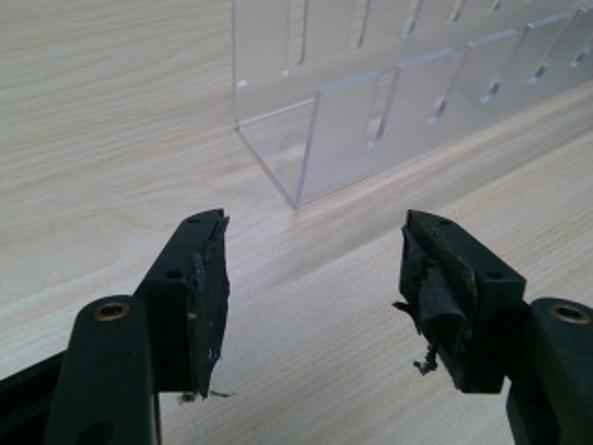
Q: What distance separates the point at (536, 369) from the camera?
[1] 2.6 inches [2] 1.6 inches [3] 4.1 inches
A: [1] 2.6 inches
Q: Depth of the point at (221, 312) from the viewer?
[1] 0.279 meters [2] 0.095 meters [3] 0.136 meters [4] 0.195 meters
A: [2] 0.095 meters
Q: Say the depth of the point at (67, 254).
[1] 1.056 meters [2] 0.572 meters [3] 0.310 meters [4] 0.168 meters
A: [4] 0.168 meters
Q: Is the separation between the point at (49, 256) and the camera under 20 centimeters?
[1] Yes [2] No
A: [1] Yes
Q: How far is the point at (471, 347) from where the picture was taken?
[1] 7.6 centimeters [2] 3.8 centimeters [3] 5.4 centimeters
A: [1] 7.6 centimeters
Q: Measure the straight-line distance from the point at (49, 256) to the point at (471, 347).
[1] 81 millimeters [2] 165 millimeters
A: [2] 165 millimeters
